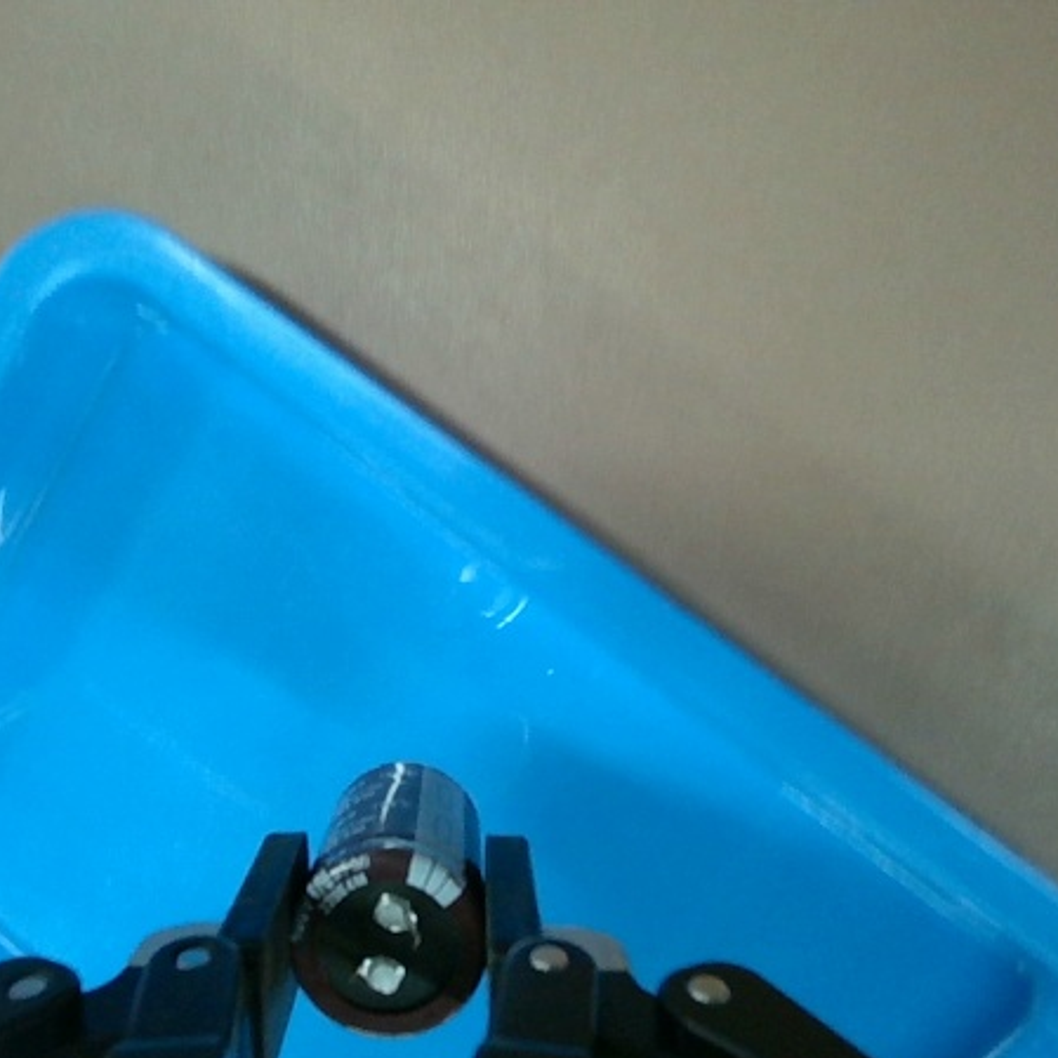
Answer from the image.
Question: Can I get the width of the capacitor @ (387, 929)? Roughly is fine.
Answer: 25 mm

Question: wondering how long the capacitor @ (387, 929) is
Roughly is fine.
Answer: 46 mm

